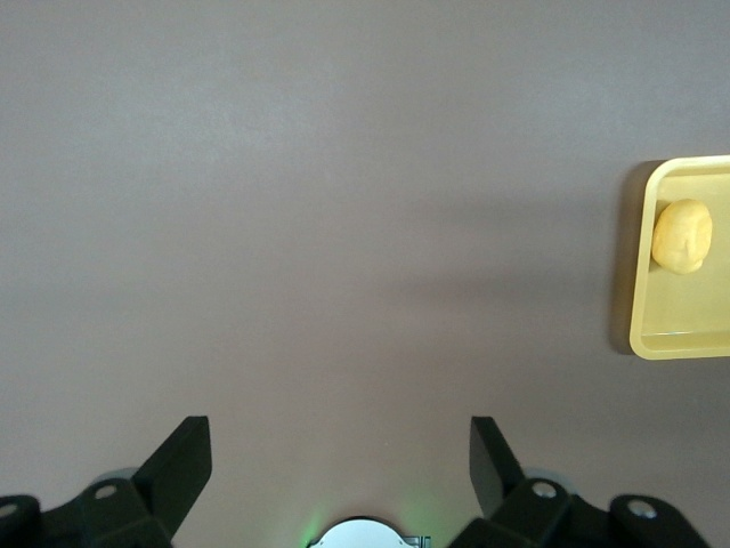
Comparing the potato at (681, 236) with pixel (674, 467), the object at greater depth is pixel (674, 467).
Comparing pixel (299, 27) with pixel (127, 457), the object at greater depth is pixel (127, 457).
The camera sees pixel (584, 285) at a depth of 579 mm.
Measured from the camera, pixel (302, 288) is 585 mm away.
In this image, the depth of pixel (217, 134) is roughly 537 mm.
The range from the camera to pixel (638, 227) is 558 mm.
